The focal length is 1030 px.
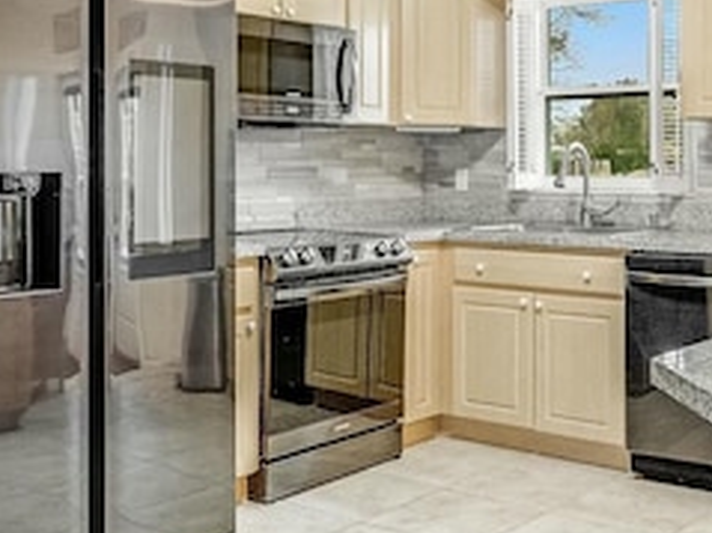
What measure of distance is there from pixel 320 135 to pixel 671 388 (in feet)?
11.8

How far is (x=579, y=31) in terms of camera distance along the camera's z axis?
4.89 meters

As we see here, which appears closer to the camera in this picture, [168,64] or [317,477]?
[168,64]

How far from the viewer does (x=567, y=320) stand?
4.20 metres

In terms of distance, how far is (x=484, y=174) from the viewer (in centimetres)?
526

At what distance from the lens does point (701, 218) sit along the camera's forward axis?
4.44 meters

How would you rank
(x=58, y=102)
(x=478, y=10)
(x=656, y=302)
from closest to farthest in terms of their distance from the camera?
(x=58, y=102) → (x=656, y=302) → (x=478, y=10)

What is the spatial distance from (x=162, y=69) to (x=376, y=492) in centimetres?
179

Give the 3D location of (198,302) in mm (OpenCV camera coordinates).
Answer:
(-481, 102, 3339)

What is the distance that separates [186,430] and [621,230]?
219cm

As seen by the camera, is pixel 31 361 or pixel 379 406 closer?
pixel 31 361

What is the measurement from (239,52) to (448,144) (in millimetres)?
1700

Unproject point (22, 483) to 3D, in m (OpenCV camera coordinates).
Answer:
(-0.88, 0.57, 2.98)

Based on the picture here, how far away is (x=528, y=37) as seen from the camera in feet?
16.5

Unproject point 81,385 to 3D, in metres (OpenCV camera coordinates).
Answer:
(-0.76, 0.32, 3.08)

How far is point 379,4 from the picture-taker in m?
4.67

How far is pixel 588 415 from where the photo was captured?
4.16 metres

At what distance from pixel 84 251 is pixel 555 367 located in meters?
2.04

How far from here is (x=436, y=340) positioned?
15.1ft

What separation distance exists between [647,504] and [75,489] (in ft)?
6.42

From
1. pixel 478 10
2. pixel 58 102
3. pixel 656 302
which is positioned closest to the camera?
pixel 58 102

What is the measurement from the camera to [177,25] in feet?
10.5

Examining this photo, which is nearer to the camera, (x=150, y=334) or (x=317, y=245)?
(x=150, y=334)
